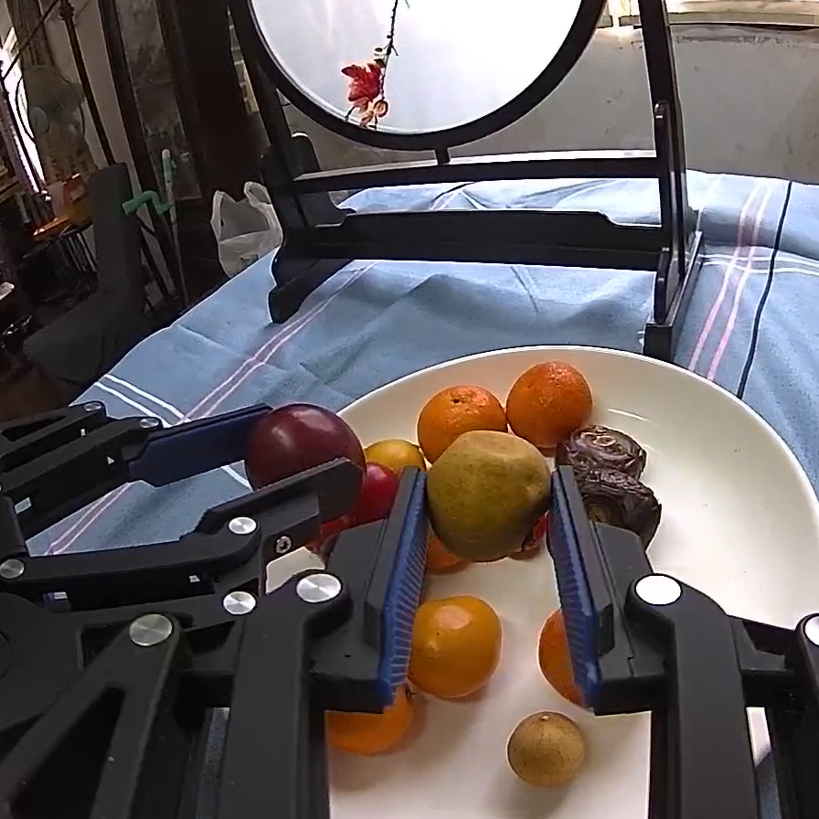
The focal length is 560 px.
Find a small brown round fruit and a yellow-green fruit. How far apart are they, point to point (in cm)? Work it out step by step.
Small brown round fruit: pixel (544, 748), depth ~ 14.1 cm
Yellow-green fruit: pixel (488, 483), depth ~ 11.0 cm
Gap in the image plane ~ 9.9 cm
Depth gap = 14.1 - 11.0 = 3.1 cm
Straight-line distance = sqrt(gap in the image plane**2 + depth gap**2) = sqrt(9.9**2 + 3.1**2) = 10.4 cm
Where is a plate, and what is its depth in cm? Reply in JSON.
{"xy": [442, 805], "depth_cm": 14.3}
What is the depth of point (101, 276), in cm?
179.9
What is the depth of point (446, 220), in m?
0.440
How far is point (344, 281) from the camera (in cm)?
52.2
